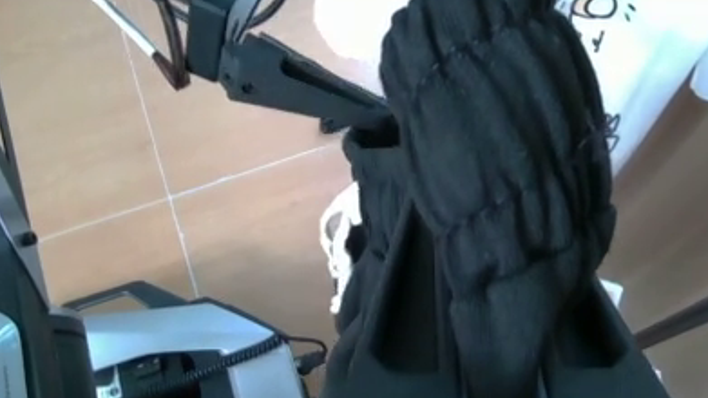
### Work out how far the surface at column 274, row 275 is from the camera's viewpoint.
roughly 133.1 centimetres

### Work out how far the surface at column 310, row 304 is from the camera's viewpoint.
roughly 130.2 centimetres

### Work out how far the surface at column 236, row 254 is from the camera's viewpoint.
roughly 135.0 centimetres

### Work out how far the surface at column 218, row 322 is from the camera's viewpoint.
roughly 101.8 centimetres

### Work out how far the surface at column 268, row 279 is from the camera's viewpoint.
roughly 132.7 centimetres

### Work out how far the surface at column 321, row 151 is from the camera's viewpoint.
roughly 144.8 centimetres

